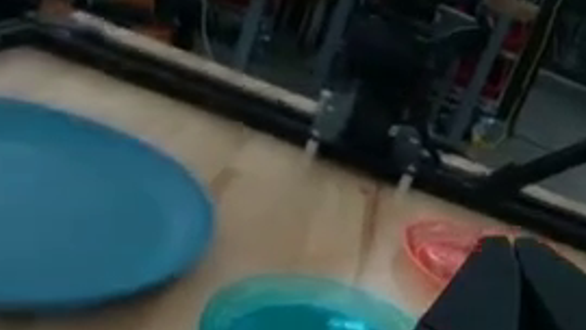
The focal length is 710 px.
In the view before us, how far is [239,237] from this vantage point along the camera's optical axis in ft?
1.790

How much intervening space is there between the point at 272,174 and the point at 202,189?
122 millimetres

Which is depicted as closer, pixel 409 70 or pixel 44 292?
pixel 44 292

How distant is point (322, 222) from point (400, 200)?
0.419ft

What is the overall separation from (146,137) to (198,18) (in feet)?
8.161

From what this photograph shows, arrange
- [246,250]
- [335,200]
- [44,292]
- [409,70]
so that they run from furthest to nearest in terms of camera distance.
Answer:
1. [409,70]
2. [335,200]
3. [246,250]
4. [44,292]

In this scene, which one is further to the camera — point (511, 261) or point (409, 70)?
point (409, 70)

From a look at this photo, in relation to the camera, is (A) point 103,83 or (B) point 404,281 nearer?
(B) point 404,281

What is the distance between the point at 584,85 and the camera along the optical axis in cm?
467.3

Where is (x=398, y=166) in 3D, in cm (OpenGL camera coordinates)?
(11.3, -0.1, -74.9)

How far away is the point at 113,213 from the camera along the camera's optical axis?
51.7cm

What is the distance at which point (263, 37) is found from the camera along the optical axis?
128.91 inches

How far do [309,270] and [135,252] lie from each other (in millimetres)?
123

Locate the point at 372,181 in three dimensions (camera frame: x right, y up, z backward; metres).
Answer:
(0.084, -0.017, -0.736)

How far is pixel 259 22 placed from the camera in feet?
10.429

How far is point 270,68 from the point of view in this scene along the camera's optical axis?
3264mm

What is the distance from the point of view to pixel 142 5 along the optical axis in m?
2.980

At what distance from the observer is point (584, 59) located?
466.6 cm

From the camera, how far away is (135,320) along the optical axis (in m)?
0.425

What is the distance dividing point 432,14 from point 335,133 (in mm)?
163

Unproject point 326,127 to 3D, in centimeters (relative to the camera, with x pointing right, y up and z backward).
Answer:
(3.8, 4.0, -76.0)

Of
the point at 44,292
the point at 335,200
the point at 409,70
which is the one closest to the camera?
the point at 44,292

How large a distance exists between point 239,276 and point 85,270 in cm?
9.7
